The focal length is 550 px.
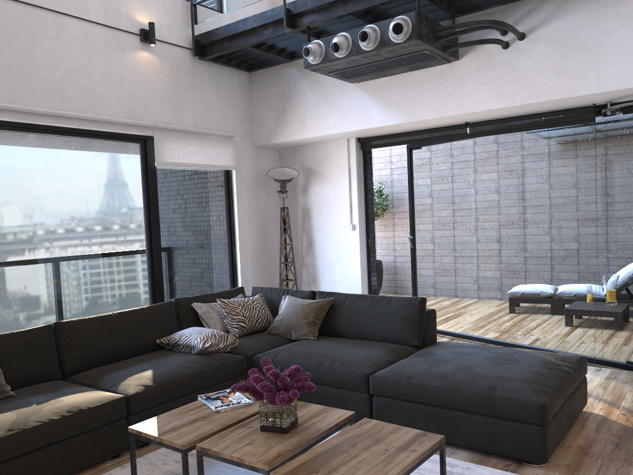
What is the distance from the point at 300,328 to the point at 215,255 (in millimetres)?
1552

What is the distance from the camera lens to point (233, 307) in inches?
170

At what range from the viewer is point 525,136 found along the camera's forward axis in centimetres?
487

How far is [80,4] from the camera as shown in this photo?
13.6ft

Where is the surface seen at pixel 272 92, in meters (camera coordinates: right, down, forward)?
(-0.44, -1.53, 5.47)

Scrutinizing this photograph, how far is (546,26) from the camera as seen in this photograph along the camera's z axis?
3.91m

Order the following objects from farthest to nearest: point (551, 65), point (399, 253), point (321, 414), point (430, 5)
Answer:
point (399, 253)
point (430, 5)
point (551, 65)
point (321, 414)

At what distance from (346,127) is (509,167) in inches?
60.5

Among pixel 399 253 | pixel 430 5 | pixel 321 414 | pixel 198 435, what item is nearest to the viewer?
pixel 198 435

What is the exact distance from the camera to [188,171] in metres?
5.09

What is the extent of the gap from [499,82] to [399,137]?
1.22 meters

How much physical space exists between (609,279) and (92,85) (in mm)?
4340

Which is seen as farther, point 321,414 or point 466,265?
point 466,265

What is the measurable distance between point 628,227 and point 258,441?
3.40 metres

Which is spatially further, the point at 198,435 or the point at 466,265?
the point at 466,265

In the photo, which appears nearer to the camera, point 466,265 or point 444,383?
point 444,383

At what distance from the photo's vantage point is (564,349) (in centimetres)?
472

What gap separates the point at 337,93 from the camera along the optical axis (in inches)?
197

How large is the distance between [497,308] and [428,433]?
3.17 m

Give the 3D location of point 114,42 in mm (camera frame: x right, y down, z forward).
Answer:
(-1615, -1624, 4387)

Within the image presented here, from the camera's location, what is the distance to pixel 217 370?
3621 mm

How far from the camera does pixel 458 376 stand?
120 inches

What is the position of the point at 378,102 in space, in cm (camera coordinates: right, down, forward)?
(54, -124, 476)
